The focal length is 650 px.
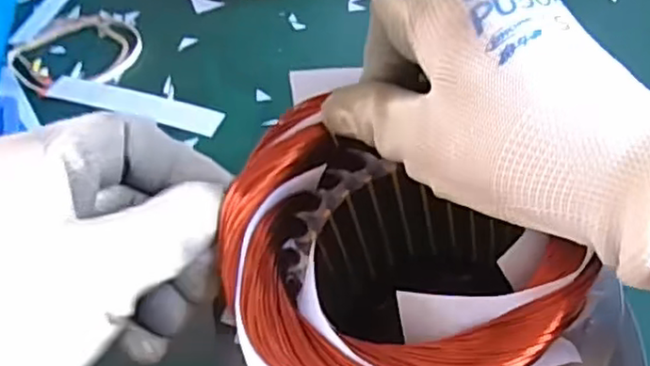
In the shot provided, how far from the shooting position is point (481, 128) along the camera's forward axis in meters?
0.183

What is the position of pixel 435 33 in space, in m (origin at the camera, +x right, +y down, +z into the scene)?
(0.034, -0.046, 0.195)

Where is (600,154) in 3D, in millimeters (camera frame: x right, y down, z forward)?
(73, -7, 162)

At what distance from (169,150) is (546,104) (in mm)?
132

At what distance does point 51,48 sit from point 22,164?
0.364 m

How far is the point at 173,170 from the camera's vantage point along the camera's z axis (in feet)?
0.795

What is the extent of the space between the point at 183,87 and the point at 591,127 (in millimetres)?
379

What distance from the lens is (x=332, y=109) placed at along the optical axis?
24.4 centimetres

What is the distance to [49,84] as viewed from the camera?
1.704ft

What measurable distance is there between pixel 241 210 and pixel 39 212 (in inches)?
2.27

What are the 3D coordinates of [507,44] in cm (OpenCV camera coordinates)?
(5.3, -4.0, 18.2)

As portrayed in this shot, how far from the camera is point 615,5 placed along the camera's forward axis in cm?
46.4

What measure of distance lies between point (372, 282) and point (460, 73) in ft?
0.519

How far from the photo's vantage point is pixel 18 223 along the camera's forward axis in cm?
20.6

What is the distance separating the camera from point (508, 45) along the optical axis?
18.1 centimetres

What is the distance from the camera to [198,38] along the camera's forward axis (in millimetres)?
526

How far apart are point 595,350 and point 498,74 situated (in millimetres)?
104

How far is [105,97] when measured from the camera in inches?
19.47
